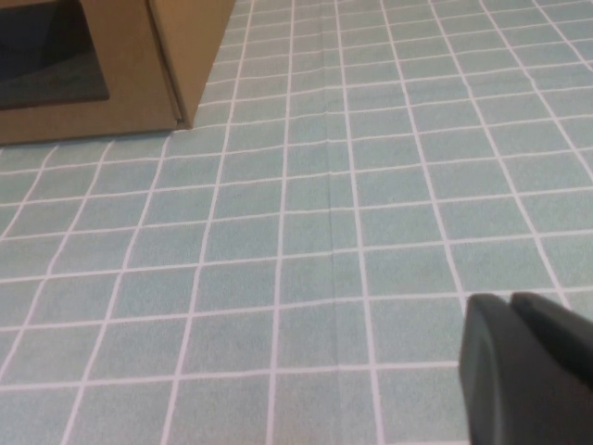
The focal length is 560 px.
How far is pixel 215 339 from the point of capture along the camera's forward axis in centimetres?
28.9

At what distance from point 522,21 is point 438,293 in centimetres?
34.7

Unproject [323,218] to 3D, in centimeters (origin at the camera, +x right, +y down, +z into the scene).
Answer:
(2.2, -0.7, 35.0)

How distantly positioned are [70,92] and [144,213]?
13.0 centimetres

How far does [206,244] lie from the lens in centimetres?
34.7

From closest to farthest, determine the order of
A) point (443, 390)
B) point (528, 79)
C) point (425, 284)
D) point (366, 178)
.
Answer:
1. point (443, 390)
2. point (425, 284)
3. point (366, 178)
4. point (528, 79)

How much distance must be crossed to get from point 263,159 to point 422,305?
174 millimetres

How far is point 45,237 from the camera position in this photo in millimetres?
375

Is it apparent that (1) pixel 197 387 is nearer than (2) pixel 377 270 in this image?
Yes

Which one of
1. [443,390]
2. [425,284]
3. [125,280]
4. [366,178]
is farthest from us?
[366,178]

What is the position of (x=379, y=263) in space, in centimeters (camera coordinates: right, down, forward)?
(5.1, 1.9, 31.3)

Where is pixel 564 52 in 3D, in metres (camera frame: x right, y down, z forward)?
(0.227, -0.146, 0.465)

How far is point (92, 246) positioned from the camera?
0.362m

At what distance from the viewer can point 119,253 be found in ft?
1.157

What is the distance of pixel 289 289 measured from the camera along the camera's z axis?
1.012 feet

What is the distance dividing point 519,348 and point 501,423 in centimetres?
3.4

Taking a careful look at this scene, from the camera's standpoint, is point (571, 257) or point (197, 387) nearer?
point (197, 387)

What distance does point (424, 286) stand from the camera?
29.6 cm

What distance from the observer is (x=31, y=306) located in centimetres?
32.8

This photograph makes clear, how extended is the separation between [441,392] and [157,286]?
0.550 ft

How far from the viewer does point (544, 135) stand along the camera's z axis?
0.383 metres

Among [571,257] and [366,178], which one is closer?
[571,257]

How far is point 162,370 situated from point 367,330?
104mm
